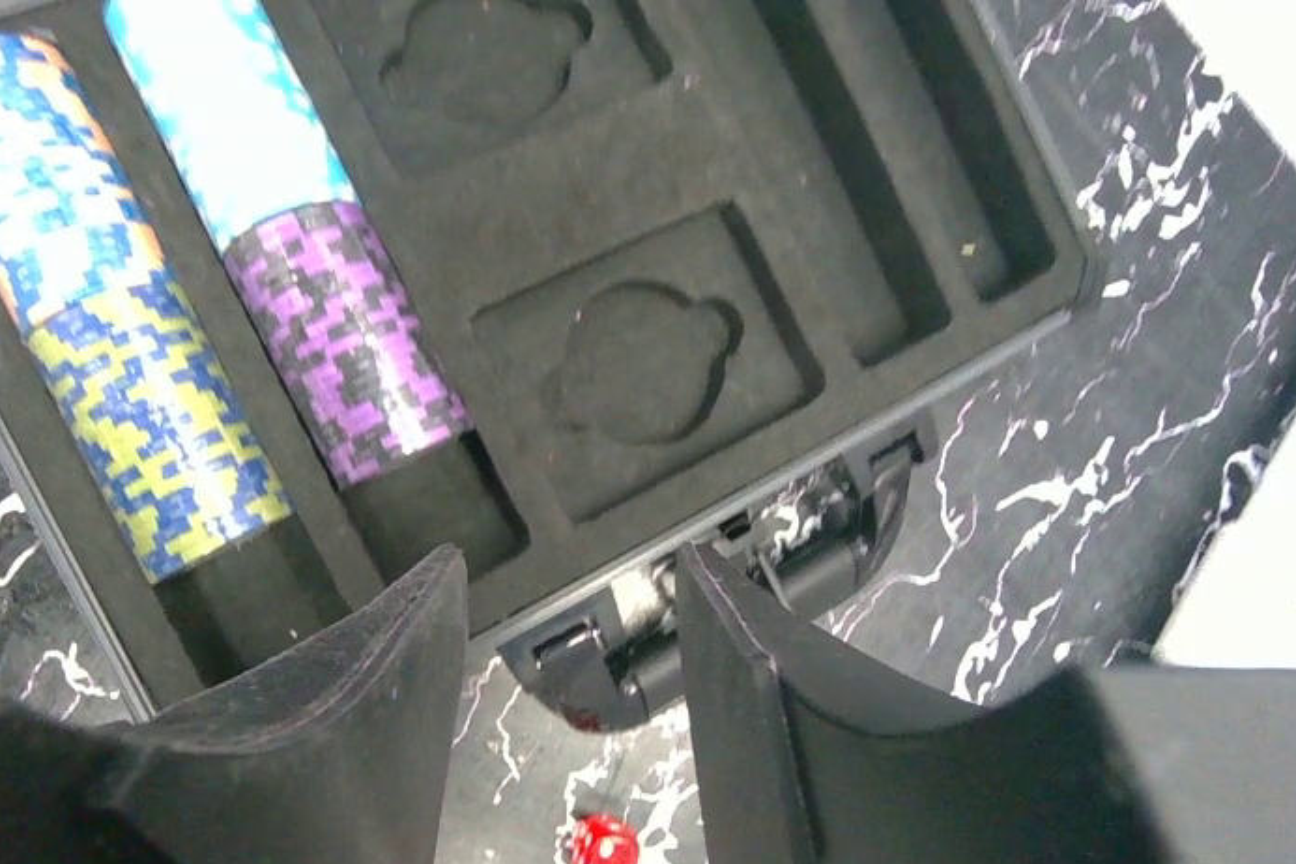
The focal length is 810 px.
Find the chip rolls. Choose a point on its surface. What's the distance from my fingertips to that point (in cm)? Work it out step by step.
Where the fingertips would meet: at (572, 561), depth: about 14.9 cm
Chip rolls: at (107, 318), depth: about 18.9 cm
Ahead = object depth - fingertip depth = 18.9 - 14.9 = 4.0 cm
Right of the fingertips: about -11.0 cm
Down from the fingertips: about -5.2 cm
Straight-line distance = sqrt(ahead^2 + right^2 + down^2) = sqrt(4.0^2 + (-11.0)^2 + (-5.2)^2) = 12.8 cm
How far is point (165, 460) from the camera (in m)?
0.190
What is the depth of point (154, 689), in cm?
20.2
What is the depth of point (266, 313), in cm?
20.4
